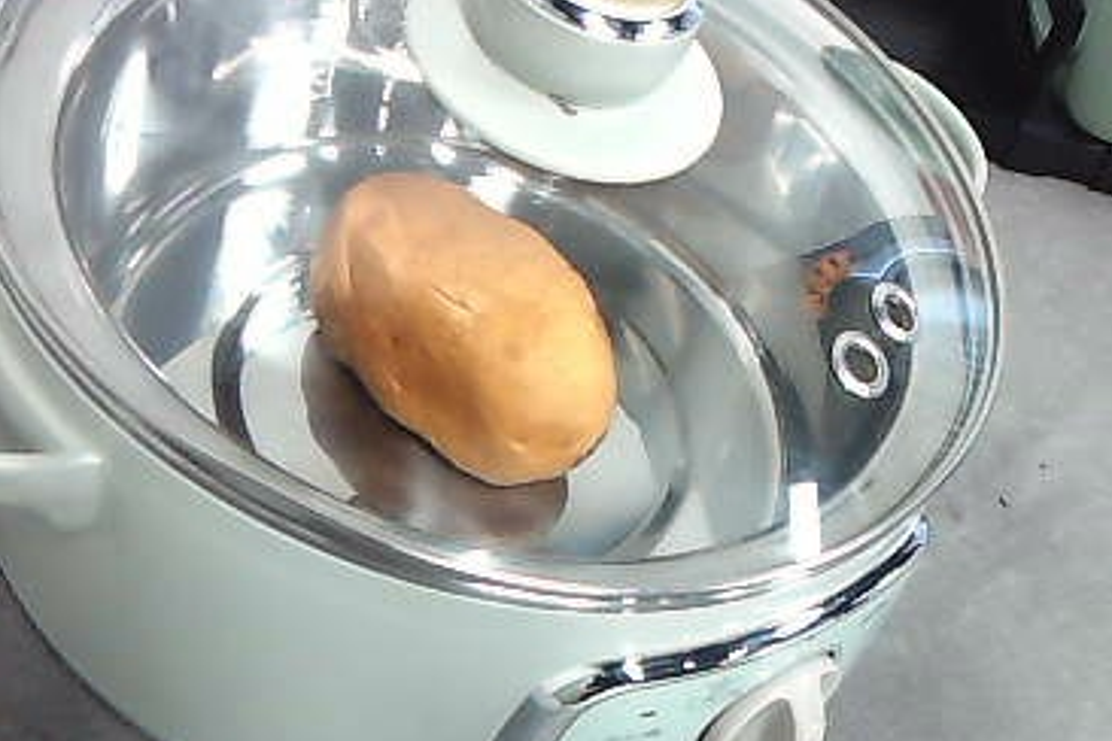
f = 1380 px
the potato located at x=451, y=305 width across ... 63 millimeters
